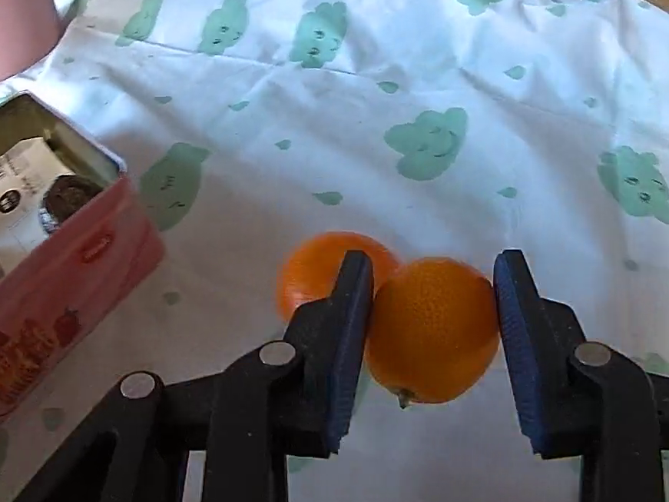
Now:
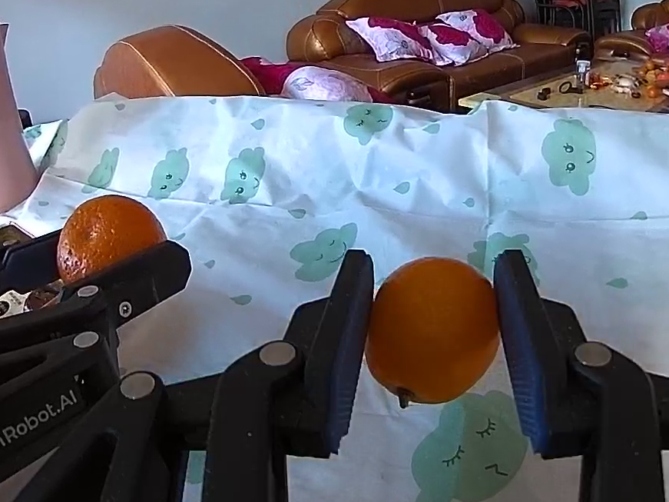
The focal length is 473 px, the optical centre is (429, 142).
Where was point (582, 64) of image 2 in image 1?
out of view
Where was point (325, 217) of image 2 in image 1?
[423, 96]
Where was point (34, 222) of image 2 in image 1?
[57, 84]
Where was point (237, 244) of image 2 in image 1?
[317, 120]
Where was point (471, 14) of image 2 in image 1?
out of view
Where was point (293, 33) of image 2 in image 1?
out of view
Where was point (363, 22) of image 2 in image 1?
out of view
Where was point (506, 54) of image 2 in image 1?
out of view
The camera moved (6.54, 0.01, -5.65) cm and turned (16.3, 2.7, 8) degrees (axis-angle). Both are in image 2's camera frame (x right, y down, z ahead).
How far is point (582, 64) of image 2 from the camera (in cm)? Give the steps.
In image 1: out of view, so can't triangulate
Depth by eye: about 197.8 cm
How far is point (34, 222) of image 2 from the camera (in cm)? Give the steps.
In image 1: (57, 84)
Lens distortion: too large to triangulate
Depth by eye: about 31.9 cm
